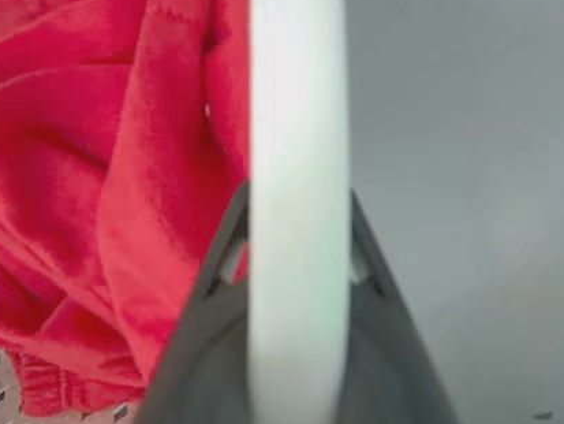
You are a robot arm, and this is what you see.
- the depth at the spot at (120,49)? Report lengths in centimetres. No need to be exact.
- The depth is 17 centimetres.
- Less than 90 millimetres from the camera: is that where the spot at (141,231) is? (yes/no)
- No
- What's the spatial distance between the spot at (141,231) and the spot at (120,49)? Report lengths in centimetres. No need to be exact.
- ~5 centimetres
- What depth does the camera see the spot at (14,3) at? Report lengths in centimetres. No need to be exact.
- 18 centimetres, roughly.
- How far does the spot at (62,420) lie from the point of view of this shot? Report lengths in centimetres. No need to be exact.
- Roughly 23 centimetres.
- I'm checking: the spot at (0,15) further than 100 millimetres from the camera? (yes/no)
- Yes
